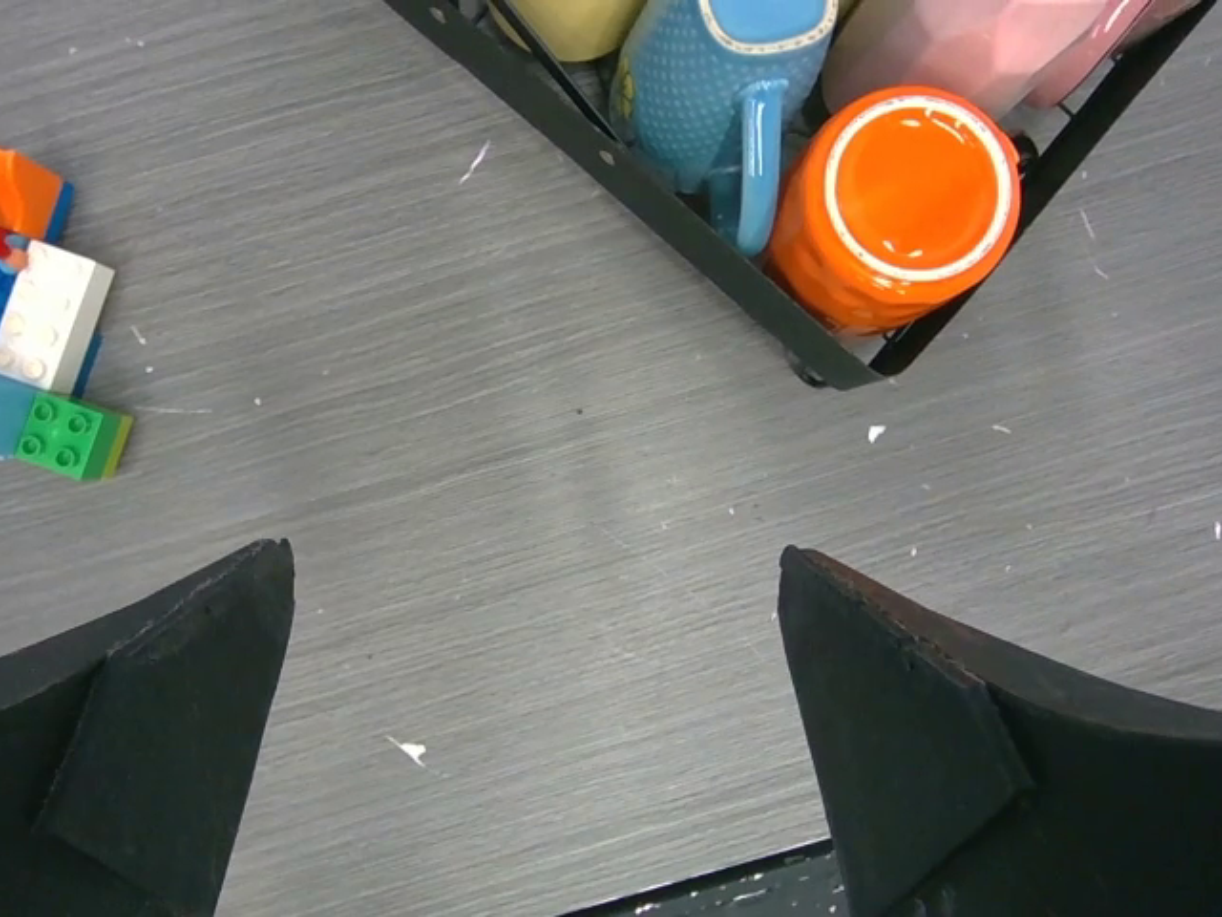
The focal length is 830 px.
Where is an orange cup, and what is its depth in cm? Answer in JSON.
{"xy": [900, 209], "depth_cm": 30.5}
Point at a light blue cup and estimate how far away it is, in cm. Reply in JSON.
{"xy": [718, 65], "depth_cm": 29.5}
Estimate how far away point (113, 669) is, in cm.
8.8
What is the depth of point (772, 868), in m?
0.414
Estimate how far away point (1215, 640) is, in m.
0.420
